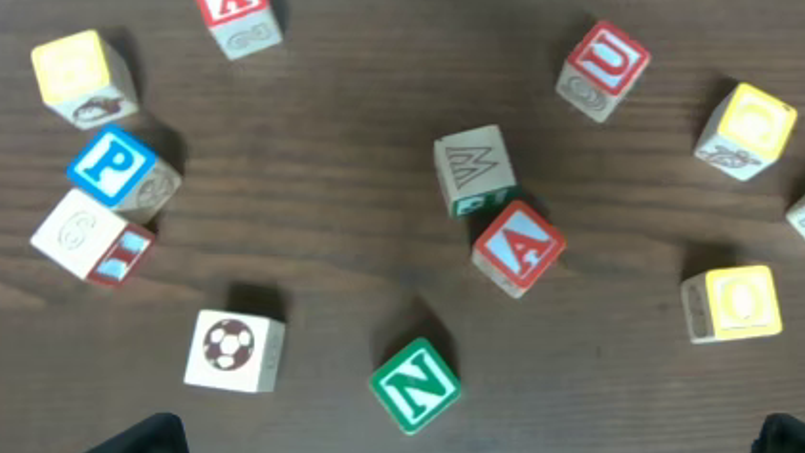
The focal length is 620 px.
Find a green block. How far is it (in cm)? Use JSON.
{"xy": [415, 385], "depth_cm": 25.4}
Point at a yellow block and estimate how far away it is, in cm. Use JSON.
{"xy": [67, 60], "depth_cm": 28.1}
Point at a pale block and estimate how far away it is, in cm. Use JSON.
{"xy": [238, 339], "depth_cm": 25.5}
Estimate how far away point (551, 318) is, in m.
0.292
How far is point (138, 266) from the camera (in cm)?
29.1
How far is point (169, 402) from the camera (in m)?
0.277
